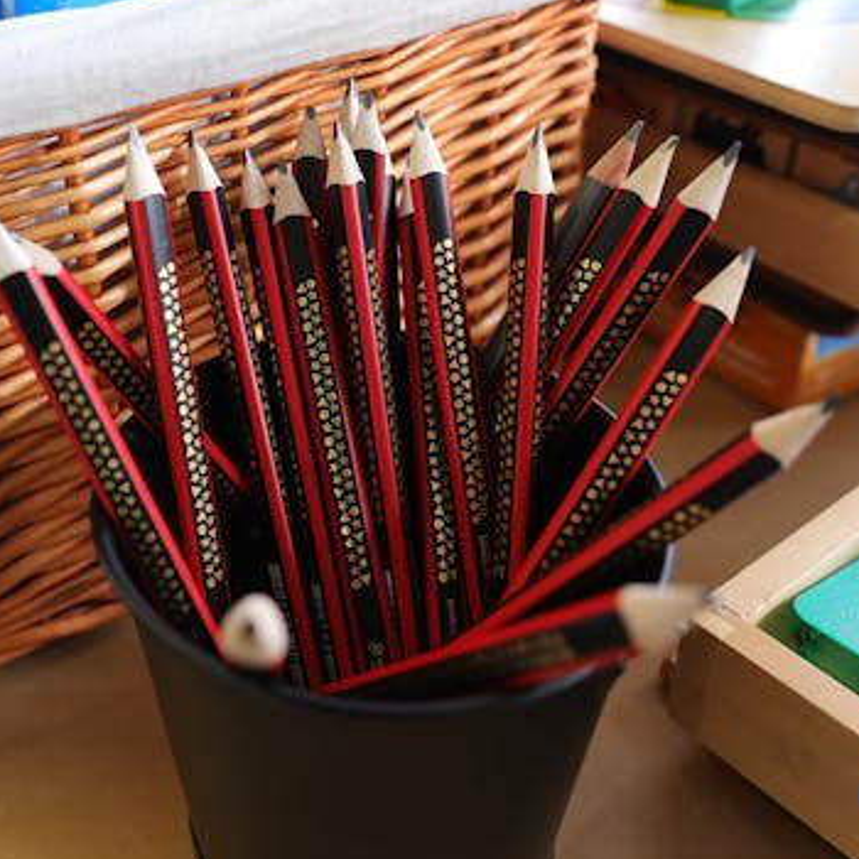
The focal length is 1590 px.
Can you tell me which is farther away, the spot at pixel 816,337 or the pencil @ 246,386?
The spot at pixel 816,337
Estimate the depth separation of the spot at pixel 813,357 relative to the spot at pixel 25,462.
11.6 centimeters
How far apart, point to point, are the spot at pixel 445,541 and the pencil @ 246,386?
5.6 centimeters
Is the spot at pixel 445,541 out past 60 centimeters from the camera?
No
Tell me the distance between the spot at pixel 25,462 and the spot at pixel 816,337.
25.5 centimeters
